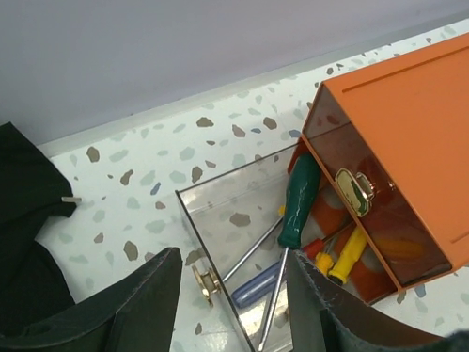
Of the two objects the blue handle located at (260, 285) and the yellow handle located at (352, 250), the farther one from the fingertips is the yellow handle.
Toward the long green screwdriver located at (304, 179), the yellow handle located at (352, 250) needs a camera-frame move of 4.8 cm to the left, 6.9 cm up and 0.5 cm back.
